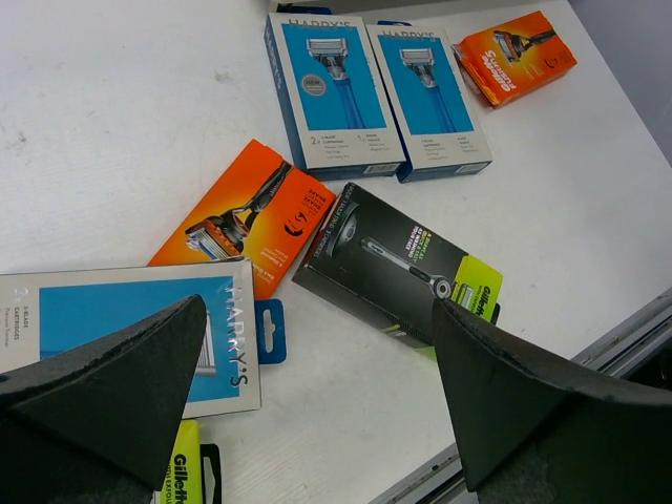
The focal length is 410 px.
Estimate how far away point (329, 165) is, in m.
0.406
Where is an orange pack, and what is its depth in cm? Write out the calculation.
Pixel: (265, 207)
Edges: (201, 200), (291, 263)
Apparent span = sqrt((291 - 201)^2 + (263 - 200)^2) = 110 px
Real span ≈ 9.7 cm
Depth = focal length * real span / apparent span = 410 * 9.7 / 110 = 36.2 cm
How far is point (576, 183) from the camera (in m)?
0.563
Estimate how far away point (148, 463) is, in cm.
10.3
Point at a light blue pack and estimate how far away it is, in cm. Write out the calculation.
Pixel: (339, 121)
Edges: (280, 106), (381, 82)
Apparent span = sqrt((381 - 280)^2 + (106 - 82)^2) = 104 px
Real span ≈ 11.6 cm
Depth = focal length * real span / apparent span = 410 * 11.6 / 104 = 45.7 cm
